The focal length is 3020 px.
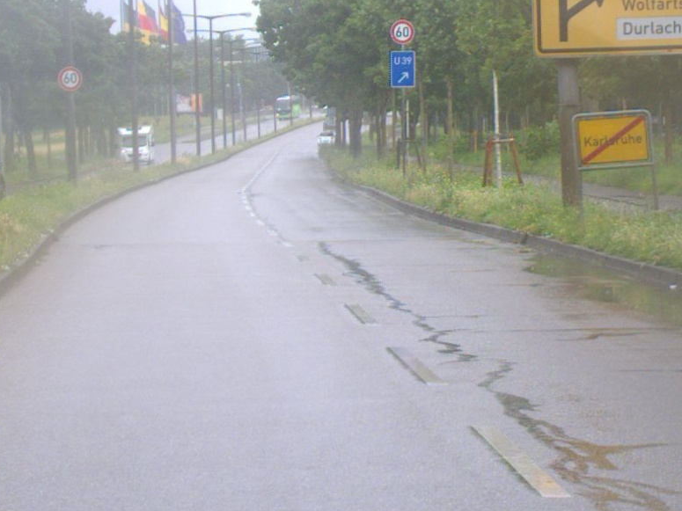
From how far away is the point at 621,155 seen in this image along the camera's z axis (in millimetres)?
38948

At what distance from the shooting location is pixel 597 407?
127 ft

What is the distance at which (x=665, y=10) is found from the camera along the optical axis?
43.6m

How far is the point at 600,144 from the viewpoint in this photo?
38.6 metres

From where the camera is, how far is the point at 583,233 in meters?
39.2
